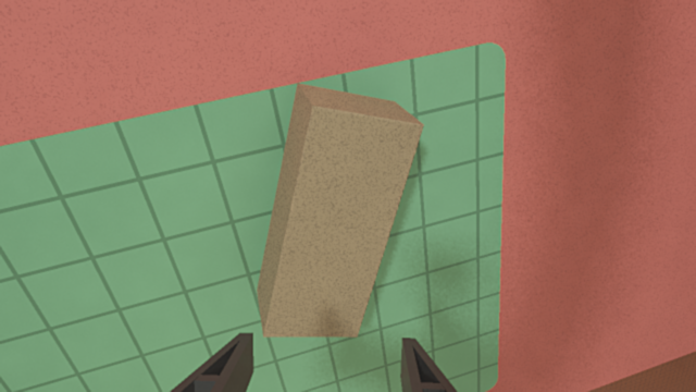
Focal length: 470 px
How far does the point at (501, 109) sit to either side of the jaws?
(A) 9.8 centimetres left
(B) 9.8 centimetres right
B
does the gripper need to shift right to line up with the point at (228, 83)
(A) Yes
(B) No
B
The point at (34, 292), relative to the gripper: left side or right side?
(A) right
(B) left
B
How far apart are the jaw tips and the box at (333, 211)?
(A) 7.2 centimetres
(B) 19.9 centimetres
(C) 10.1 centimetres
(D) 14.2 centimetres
C
